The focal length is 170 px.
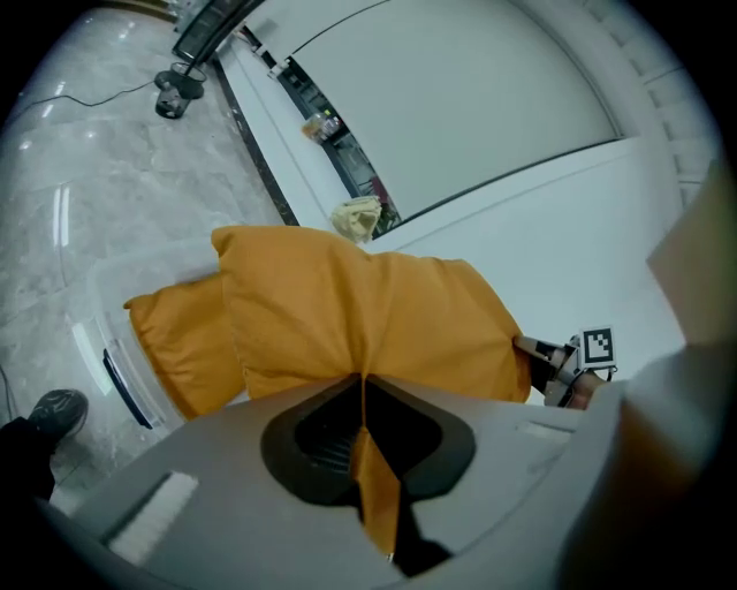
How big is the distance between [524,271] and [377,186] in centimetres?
111.9

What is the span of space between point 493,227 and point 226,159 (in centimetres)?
151.1

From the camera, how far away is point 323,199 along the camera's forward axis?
0.89 metres

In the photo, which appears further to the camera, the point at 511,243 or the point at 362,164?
the point at 362,164

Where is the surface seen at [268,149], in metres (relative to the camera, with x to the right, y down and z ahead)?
(-0.612, -0.929, 0.832)

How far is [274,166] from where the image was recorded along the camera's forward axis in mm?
870

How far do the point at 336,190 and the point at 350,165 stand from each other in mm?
424

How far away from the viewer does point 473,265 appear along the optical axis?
0.79 meters

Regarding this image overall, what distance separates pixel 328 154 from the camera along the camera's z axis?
1027 mm

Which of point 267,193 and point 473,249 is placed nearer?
point 473,249

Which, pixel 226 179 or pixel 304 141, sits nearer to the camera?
pixel 226 179

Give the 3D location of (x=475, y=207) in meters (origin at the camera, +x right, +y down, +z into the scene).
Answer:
(0.519, -0.408, 0.689)

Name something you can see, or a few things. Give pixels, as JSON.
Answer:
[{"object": "bin", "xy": [97, 295]}]

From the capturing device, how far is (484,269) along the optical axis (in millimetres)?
781

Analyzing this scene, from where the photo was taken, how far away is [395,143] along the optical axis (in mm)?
812

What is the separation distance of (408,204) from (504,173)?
604mm

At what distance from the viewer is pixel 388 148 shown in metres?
0.83

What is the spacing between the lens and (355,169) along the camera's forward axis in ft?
3.88
